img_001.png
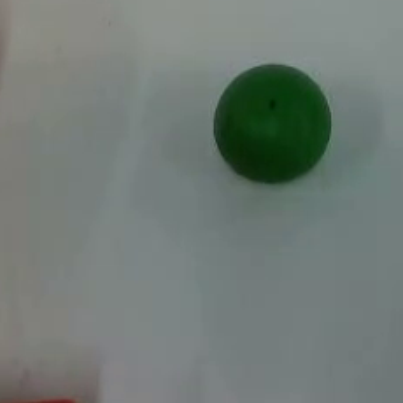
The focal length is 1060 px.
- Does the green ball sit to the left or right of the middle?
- Right
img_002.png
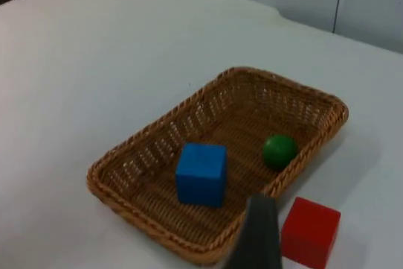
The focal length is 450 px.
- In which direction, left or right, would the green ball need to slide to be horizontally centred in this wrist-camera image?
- Left
